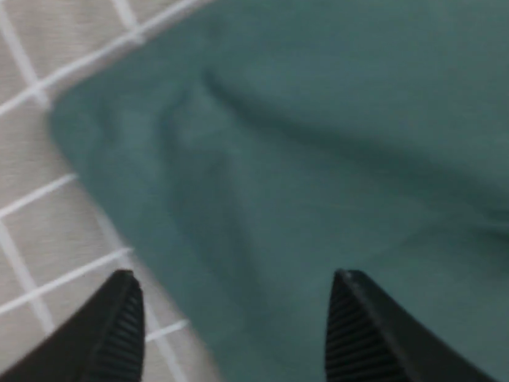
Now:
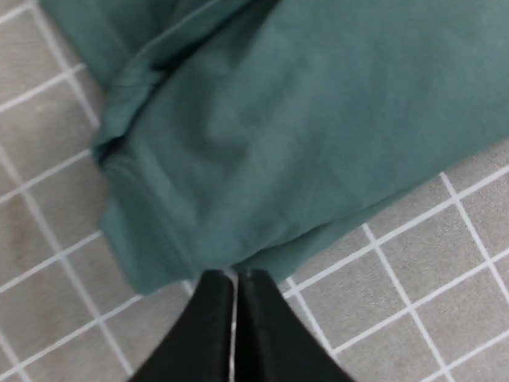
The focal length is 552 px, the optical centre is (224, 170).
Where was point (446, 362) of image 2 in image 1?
out of view
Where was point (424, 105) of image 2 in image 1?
out of view
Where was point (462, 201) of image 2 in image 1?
out of view
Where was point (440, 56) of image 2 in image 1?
out of view
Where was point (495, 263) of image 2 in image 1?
out of view
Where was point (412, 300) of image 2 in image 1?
out of view
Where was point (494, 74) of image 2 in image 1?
out of view
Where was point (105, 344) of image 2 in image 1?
out of view
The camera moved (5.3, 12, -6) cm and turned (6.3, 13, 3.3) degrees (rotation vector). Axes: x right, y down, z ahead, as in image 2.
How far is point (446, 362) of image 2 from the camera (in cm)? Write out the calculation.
Match in image 1: out of view, so can't triangulate
Depth by eye: about 29.5 cm
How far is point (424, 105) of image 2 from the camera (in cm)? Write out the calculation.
Match in image 1: out of view, so can't triangulate
Depth by eye: about 23.8 cm
